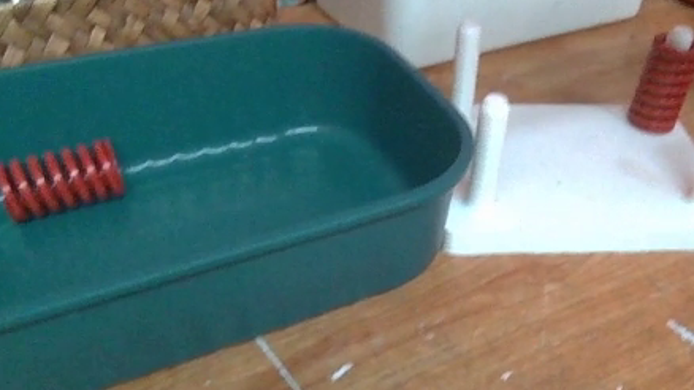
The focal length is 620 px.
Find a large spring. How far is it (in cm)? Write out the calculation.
Position in the image: (43, 186)
Edges: (52, 152), (66, 207)
Apparent size = √((66 - 52)² + (207 - 152)²) = 57 px
Real size ≈ 2.7 cm
Depth = focal length · real size / apparent size = 620 · 2.7 / 57 = 29.4 cm
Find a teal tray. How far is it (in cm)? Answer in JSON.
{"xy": [293, 162], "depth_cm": 34.8}
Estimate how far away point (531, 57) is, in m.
0.47
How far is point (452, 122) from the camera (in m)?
0.28
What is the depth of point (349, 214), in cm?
22.6
